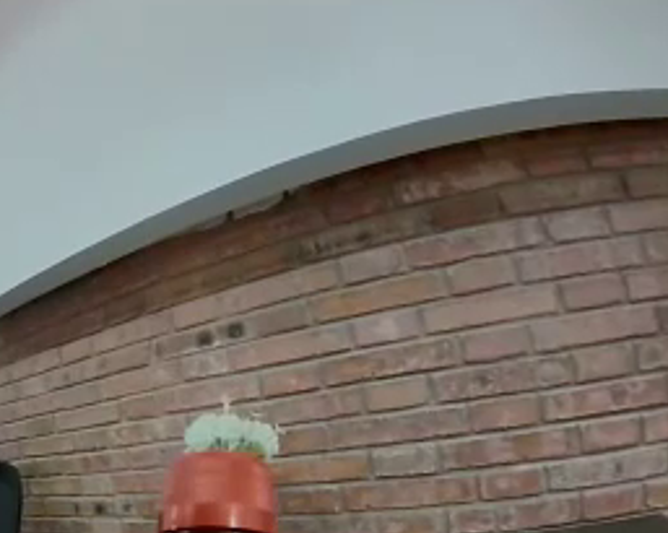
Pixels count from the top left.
(1) what is distance of the spot at pixel x=71, y=326 to the camera
Options: 86.7 cm | 135.4 cm
Solution: 86.7 cm
(2) i need the depth for the spot at pixel x=63, y=458
Options: 38.3 cm | 9.2 cm | 18.8 cm | 77.9 cm
Solution: 77.9 cm
(3) depth from camera for the spot at pixel x=263, y=235
Options: 160.3 cm | 81.9 cm | 314.0 cm
Solution: 81.9 cm
(4) Q: distance between the spot at pixel x=63, y=458 and the spot at pixel x=71, y=326?
Options: 51.4 cm | 36.7 cm | 72.2 cm | 26.1 cm
Solution: 36.7 cm
(5) does the spot at pixel x=463, y=302 exceed 100 cm in distance from the camera
Options: Yes | No
Solution: No
(6) Where along the depth axis is the spot at pixel x=492, y=461, counting from the camera?
Options: 39.2 cm | 63.3 cm
Solution: 63.3 cm
